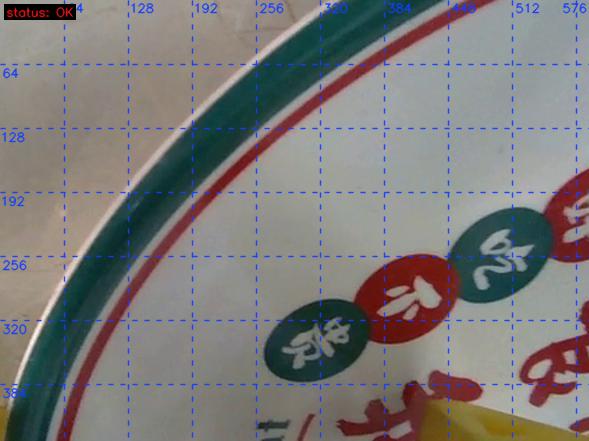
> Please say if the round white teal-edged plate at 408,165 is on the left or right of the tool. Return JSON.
{"estimate": "right"}
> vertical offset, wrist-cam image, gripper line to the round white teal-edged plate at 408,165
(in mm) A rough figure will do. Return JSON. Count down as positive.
{"down_mm": -49}
